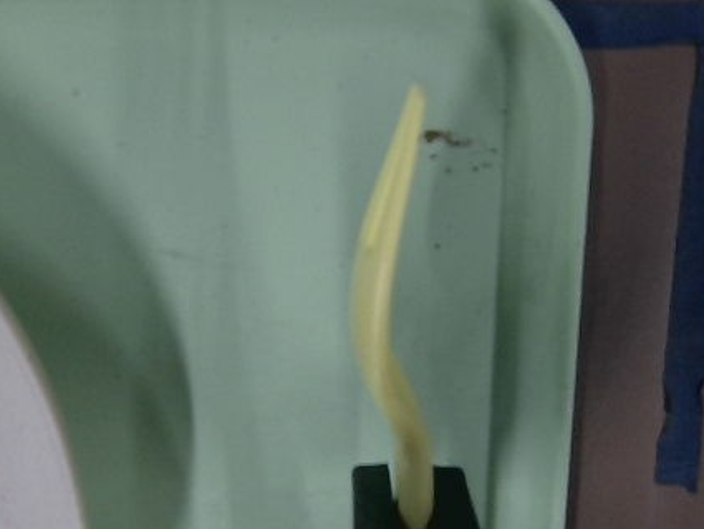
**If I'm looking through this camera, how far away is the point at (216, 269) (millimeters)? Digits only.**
167

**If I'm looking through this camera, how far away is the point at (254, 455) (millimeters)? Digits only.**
175

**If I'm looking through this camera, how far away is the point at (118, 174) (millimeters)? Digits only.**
162

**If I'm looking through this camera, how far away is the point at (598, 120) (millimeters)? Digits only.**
164

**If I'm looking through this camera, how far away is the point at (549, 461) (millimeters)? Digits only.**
171

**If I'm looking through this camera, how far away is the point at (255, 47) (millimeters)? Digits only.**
158

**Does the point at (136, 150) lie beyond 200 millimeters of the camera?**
No.

